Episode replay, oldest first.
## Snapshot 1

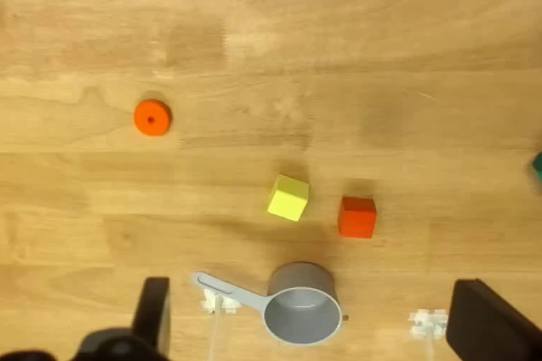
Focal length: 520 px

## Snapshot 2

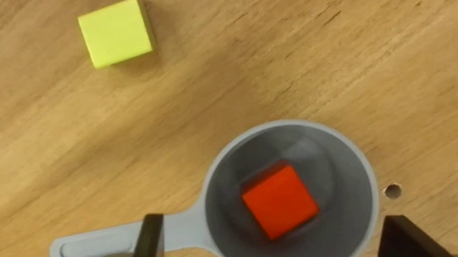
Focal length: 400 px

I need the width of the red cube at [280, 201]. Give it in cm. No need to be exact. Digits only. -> 3
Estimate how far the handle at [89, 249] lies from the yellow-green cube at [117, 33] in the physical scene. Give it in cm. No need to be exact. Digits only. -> 12
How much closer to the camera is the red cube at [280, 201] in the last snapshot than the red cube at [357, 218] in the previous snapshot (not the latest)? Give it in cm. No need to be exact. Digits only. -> 30
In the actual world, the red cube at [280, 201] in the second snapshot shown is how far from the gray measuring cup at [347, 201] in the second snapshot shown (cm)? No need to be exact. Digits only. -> 4
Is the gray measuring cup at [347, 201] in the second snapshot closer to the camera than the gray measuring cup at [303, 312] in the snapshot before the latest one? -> yes
